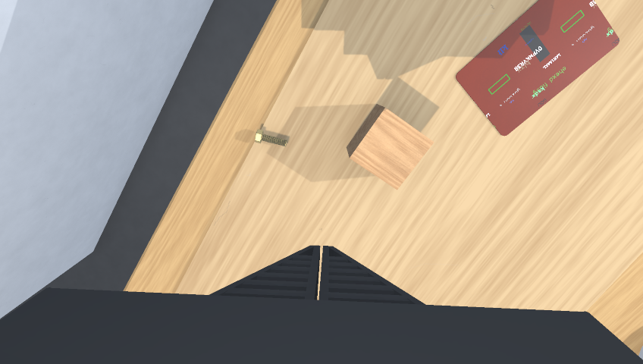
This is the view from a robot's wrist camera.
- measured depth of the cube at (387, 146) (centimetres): 19.4
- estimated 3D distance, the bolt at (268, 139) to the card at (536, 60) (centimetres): 17.6
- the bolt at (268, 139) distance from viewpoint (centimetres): 22.3
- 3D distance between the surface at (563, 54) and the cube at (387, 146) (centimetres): 12.7
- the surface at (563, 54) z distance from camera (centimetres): 21.0
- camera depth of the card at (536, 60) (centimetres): 21.1
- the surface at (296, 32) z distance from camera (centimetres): 21.2
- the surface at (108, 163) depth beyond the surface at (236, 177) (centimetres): 72.4
